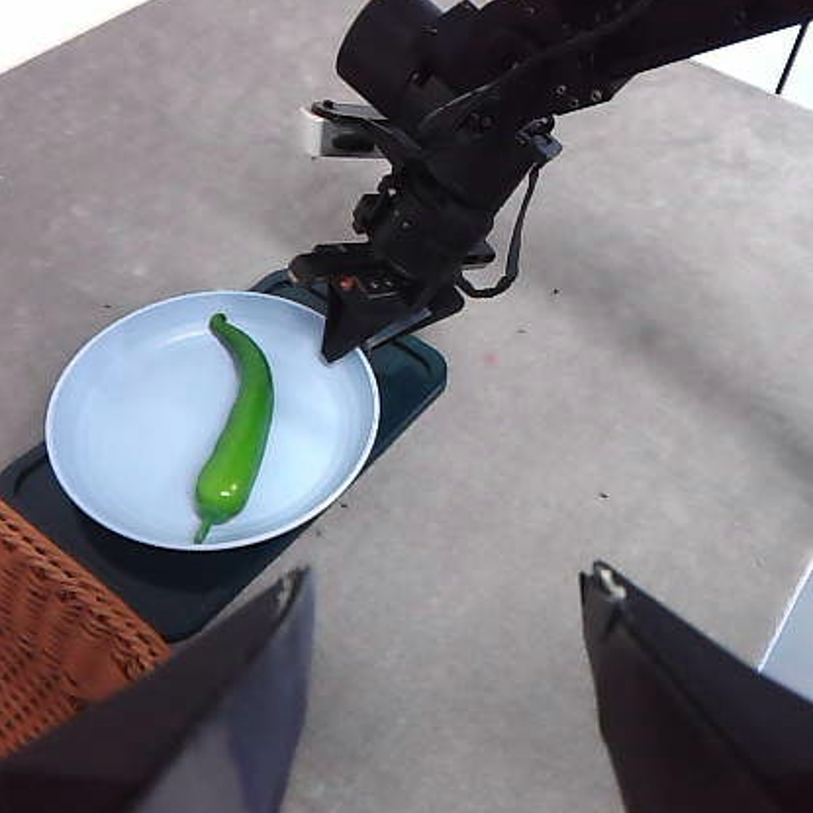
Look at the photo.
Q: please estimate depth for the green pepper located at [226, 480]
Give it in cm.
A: About 52.4 cm from the camera.
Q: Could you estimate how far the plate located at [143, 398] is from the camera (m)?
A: Its depth is about 0.585 m.
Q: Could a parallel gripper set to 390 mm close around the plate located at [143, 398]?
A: yes
